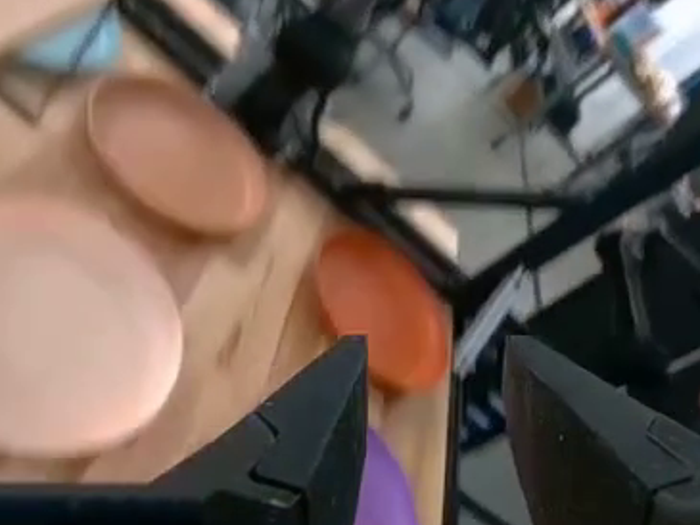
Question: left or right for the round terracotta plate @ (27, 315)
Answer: left

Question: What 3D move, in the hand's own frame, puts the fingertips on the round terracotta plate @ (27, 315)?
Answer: 9.8 in to the left; 4.7 in down; 10.8 in forward

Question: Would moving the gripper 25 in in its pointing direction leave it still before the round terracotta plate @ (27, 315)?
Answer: no

